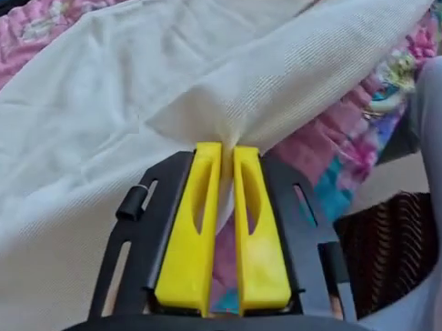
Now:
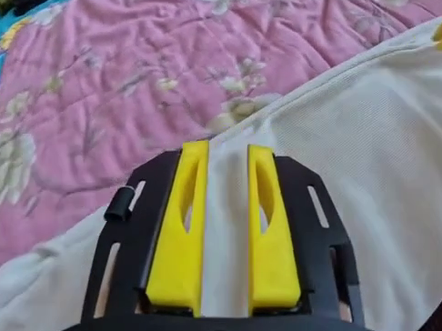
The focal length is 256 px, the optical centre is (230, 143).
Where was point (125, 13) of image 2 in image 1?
[1, 70]
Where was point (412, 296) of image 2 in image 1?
hidden
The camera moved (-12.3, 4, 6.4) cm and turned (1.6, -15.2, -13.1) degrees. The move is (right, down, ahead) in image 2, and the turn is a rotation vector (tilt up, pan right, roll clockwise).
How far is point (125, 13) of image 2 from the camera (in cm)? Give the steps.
Match in image 1: (1, 70)
Lens distortion: too large to triangulate
Depth ≈ 54.2 cm
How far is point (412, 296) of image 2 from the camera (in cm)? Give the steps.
Match in image 1: hidden, so can't triangulate
Depth ≈ 21.4 cm
